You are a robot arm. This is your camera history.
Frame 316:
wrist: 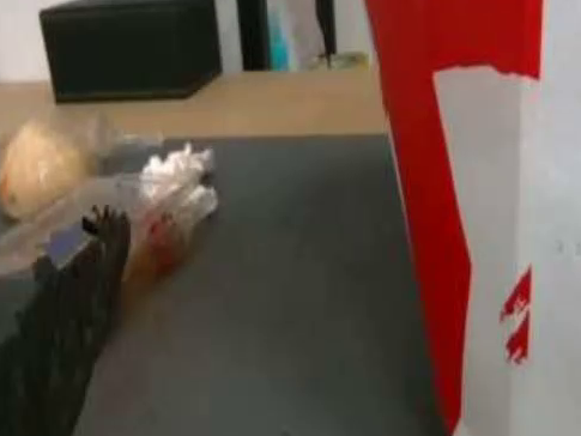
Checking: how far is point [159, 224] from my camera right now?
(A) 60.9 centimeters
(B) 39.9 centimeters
B
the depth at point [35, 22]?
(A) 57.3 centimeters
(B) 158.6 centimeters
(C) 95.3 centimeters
C
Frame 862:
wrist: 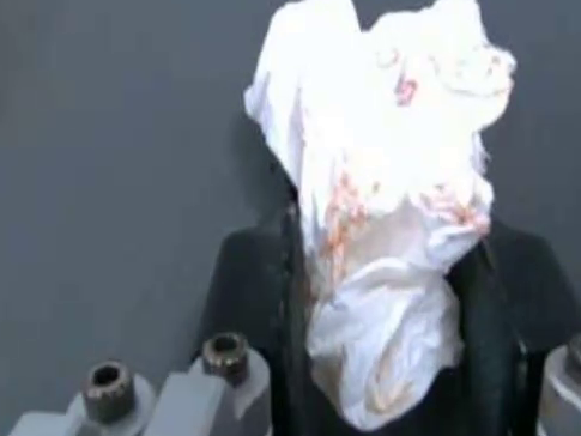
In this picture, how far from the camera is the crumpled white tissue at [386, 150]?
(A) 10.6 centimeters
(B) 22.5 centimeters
A
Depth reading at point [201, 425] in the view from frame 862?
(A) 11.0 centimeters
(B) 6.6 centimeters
B
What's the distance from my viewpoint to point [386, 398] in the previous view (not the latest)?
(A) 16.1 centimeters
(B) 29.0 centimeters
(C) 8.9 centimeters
B
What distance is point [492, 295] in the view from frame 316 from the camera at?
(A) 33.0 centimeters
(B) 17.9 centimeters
B
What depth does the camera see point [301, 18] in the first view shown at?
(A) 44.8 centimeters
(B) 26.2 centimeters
B
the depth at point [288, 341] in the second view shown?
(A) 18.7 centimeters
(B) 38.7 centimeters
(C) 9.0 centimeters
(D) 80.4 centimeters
C
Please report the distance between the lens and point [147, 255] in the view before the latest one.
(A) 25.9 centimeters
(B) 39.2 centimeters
B
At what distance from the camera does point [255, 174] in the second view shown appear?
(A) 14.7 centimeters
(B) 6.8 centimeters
A
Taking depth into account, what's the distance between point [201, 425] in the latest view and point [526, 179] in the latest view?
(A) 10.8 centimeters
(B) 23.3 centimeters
A
